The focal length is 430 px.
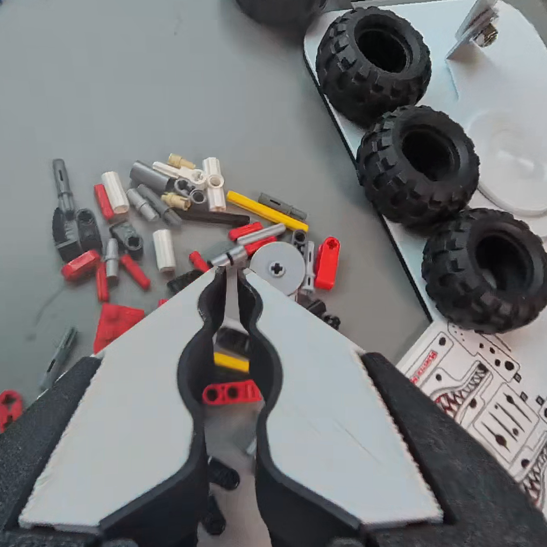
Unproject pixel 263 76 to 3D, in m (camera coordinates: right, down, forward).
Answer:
(-0.007, -0.097, 0.231)

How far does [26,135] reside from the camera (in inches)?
7.07

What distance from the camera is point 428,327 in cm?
20.2

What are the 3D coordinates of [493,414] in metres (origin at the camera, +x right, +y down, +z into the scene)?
(0.096, 0.064, 0.196)

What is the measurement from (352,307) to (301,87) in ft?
0.388

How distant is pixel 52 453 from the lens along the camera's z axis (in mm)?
68

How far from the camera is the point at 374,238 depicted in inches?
8.45

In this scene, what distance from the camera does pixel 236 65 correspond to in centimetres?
22.8

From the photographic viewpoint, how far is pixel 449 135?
0.702 feet

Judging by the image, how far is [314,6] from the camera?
23.7 cm

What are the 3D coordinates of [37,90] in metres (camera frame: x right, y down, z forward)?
(-0.104, -0.079, 0.189)

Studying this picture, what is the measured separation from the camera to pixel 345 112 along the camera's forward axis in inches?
8.88

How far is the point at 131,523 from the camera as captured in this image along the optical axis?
0.059m
